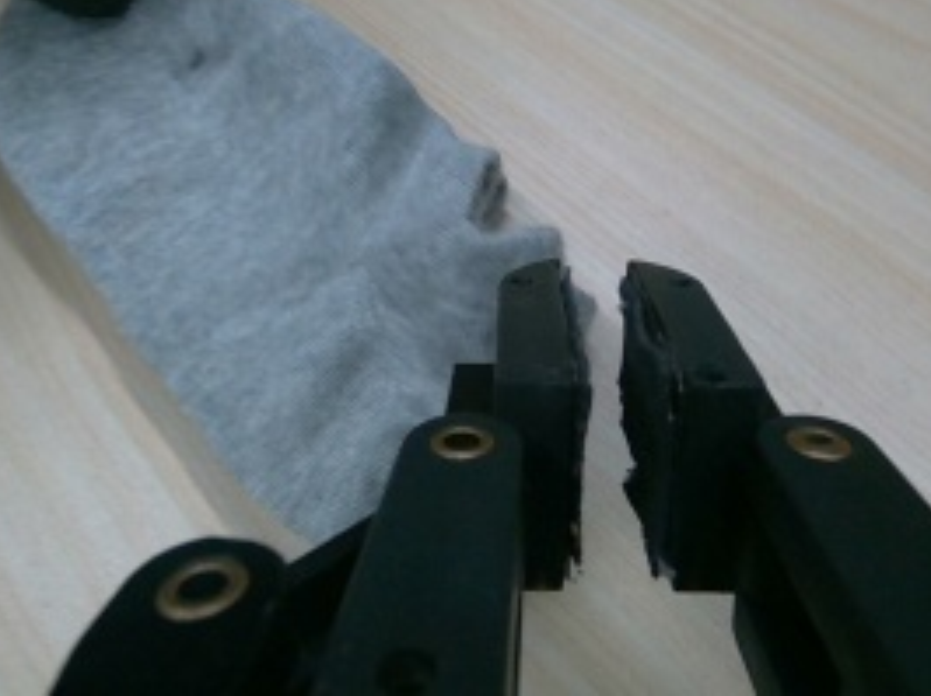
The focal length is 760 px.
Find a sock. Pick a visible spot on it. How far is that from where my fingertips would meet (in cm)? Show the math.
Where the fingertips would meet: pixel (586, 334), depth: about 11.2 cm
Sock: pixel (260, 225), depth: about 15.9 cm
Forward = object depth - fingertip depth = 15.9 - 11.2 = 4.7 cm
Right of the fingertips: about -6.5 cm
Down from the fingertips: about -1.9 cm
Distance = sqrt(forward^2 + right^2 + down^2) = sqrt(4.7^2 + (-6.5)^2 + (-1.9)^2) = 8.2 cm
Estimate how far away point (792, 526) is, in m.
0.060
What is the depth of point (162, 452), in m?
0.152
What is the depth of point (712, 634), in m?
0.131
